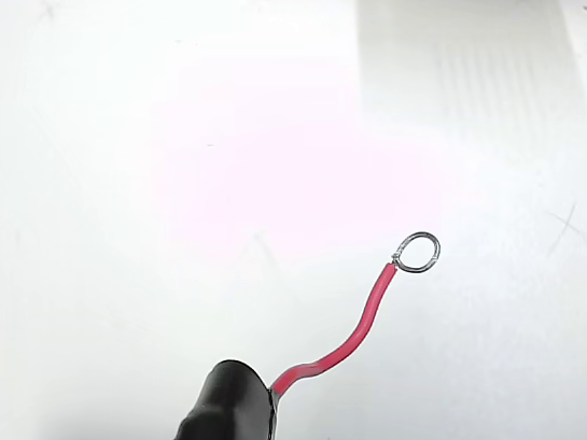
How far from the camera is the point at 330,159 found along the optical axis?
26.3 cm

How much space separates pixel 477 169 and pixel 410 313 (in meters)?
0.06

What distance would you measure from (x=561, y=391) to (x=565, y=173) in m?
0.08

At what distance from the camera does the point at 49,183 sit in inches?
10.88

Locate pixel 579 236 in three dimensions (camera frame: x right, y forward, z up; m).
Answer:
(0.097, 0.236, -0.005)

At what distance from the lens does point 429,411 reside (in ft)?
0.71

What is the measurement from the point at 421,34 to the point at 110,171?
0.436ft

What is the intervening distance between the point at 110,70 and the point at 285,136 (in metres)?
0.09

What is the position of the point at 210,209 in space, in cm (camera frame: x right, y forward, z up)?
(-2.9, 26.0, 0.4)

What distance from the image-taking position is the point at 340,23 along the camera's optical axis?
0.29 meters

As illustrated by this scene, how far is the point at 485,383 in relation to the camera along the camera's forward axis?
218 millimetres

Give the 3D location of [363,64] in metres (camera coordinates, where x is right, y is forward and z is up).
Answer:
(0.027, 0.281, 0.060)

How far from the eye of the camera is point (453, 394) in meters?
0.22

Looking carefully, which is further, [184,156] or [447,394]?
[184,156]

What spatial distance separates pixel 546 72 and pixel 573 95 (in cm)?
1.5

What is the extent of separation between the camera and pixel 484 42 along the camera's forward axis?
0.916ft

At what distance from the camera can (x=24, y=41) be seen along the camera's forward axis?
316 millimetres

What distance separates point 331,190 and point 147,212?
6.6 cm

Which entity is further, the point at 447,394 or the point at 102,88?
the point at 102,88

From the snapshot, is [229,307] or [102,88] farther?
[102,88]

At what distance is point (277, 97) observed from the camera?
27.9 cm
